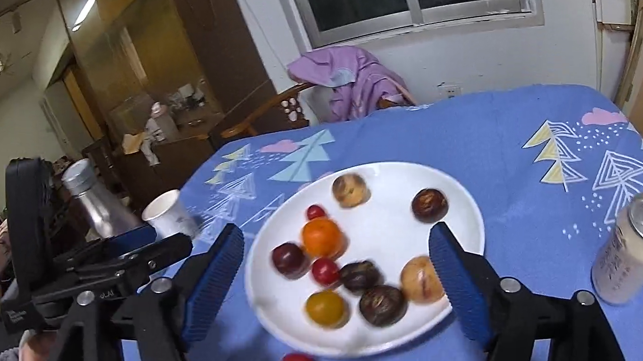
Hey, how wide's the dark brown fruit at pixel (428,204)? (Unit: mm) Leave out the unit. 41
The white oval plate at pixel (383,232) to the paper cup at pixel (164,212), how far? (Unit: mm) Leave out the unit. 319
